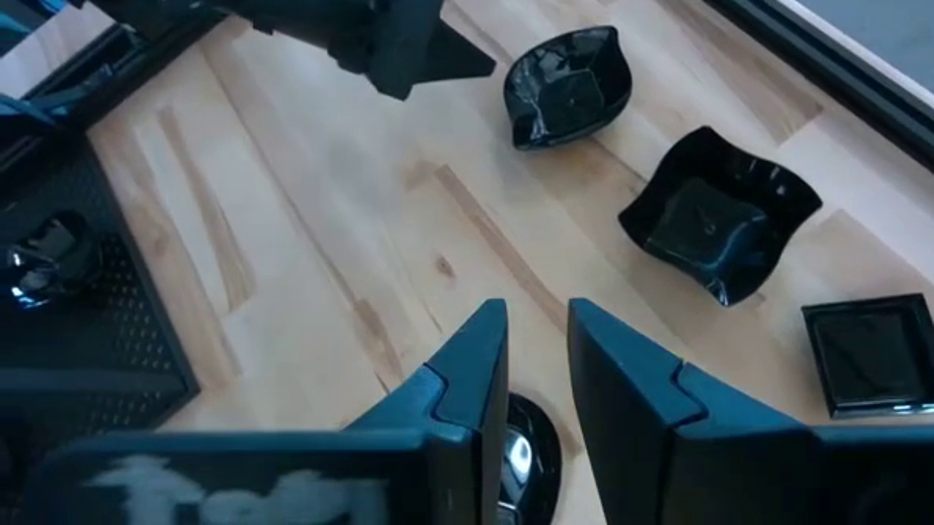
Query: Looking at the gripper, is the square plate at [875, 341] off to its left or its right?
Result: right
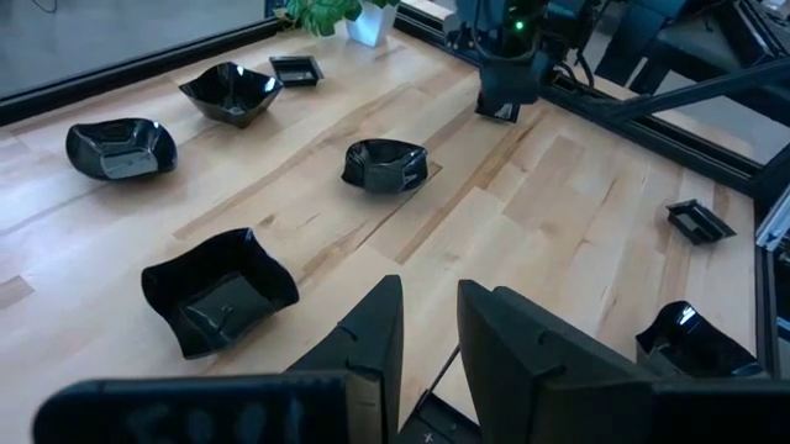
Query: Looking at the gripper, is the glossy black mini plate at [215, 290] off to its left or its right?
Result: left
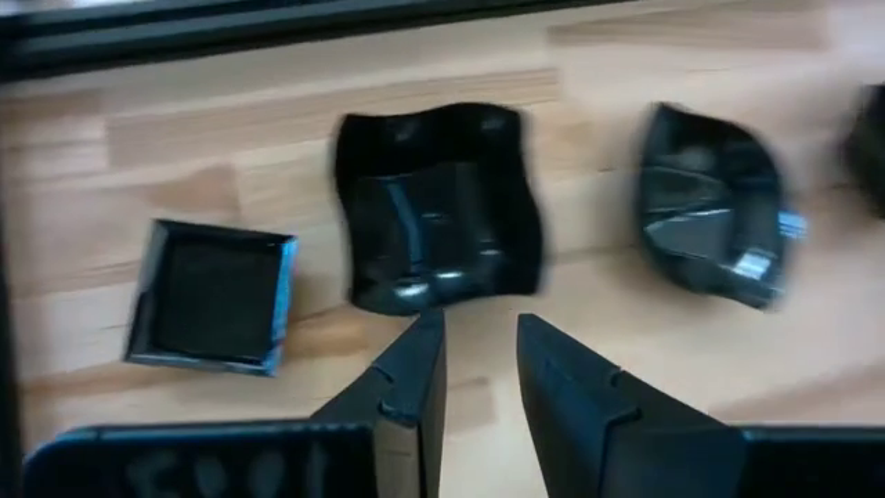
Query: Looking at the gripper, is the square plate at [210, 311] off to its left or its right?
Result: left
